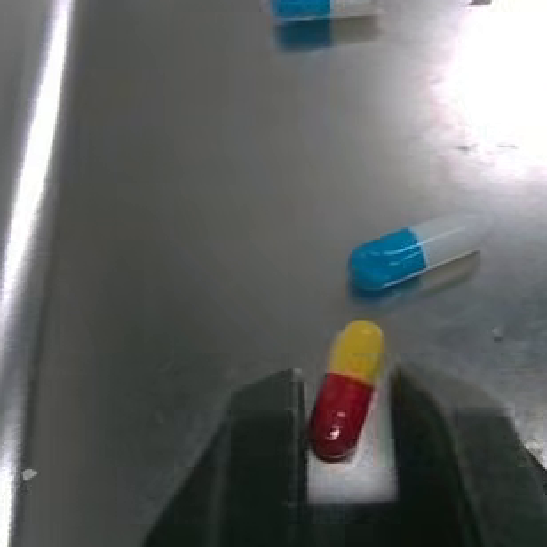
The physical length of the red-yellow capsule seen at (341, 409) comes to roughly 2.1 centimetres.
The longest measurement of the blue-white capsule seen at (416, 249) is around 2.3 centimetres.
